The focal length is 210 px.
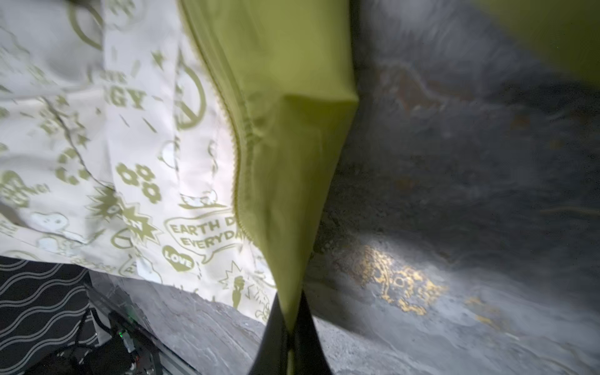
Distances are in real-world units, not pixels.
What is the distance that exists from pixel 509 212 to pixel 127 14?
7.75 inches

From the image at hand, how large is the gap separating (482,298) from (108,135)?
0.221 metres

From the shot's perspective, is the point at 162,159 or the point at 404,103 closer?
the point at 404,103

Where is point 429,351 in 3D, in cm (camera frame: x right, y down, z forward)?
(7.7, 8.7, 11.5)

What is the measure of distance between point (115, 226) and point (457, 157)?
0.880 feet

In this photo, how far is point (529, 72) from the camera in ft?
0.257

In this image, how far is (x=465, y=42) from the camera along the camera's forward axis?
0.086 m

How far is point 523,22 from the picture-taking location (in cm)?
7.7

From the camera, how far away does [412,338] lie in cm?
11.9

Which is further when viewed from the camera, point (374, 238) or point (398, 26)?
point (374, 238)

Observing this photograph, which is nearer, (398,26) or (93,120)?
(398,26)

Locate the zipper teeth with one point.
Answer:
[238,182]

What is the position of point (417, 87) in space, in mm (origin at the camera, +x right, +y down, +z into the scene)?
(60, -41, 98)

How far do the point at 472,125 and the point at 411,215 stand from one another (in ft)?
0.150

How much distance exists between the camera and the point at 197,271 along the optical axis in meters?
0.171

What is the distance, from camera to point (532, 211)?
3.32 inches

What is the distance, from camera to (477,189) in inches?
3.64

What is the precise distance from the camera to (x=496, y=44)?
0.082 m
